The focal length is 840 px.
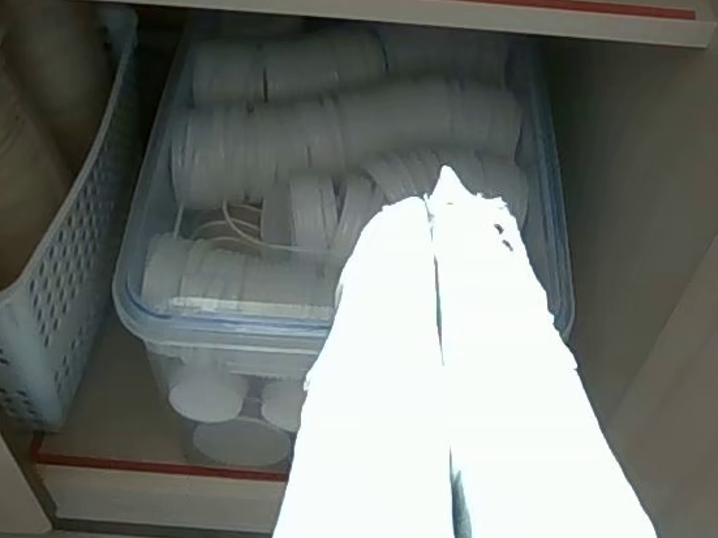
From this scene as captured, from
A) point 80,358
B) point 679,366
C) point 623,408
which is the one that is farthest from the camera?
point 80,358

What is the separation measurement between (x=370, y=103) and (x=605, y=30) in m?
0.282

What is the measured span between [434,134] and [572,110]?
110mm

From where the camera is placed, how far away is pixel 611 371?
0.547 meters

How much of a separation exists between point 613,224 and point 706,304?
14.9 centimetres

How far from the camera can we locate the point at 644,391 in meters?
0.494

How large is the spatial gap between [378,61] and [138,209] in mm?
255

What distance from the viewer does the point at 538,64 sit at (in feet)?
2.343

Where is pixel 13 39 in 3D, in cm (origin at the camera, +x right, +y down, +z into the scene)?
(-24.5, -16.2, 59.1)

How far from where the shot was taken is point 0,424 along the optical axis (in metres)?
0.557

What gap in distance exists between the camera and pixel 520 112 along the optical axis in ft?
2.281

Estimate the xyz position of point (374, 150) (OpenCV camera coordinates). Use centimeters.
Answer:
(1.2, -9.3, 65.9)

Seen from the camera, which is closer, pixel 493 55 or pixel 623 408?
pixel 623 408

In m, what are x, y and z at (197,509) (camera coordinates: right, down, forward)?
(-0.134, 0.201, 0.697)

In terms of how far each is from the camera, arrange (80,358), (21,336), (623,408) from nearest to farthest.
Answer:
(623,408), (21,336), (80,358)

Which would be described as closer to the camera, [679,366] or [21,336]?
[679,366]

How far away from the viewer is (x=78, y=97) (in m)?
0.681

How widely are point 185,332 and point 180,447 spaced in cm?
20.3

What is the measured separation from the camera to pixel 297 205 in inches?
23.93

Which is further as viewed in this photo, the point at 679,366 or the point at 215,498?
the point at 215,498

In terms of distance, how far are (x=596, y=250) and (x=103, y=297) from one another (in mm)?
427

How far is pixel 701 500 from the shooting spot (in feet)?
1.371

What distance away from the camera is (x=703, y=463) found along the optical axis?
418mm
